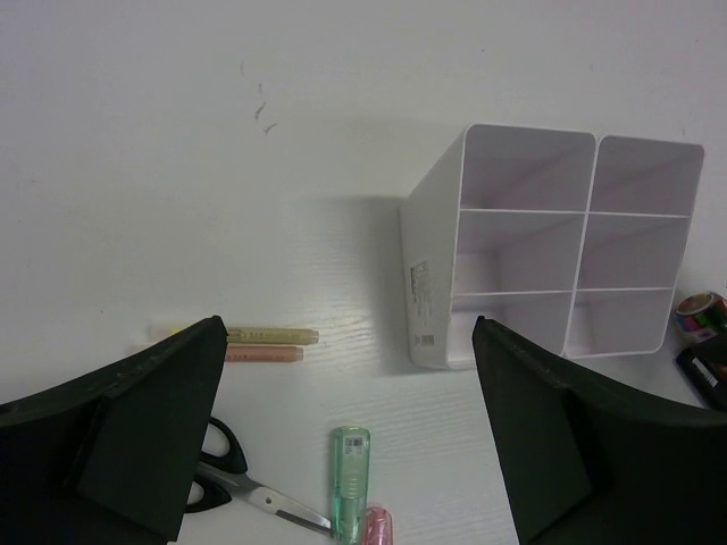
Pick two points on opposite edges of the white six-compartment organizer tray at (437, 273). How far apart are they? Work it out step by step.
Real size ≈ 21.4 cm
Opposite edges: (402, 242), (681, 262)
Size in the image = sqrt((681 - 402)^2 + (262 - 242)^2) = 280 px
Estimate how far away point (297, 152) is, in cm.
37.3
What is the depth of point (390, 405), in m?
0.353
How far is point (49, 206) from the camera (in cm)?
31.4
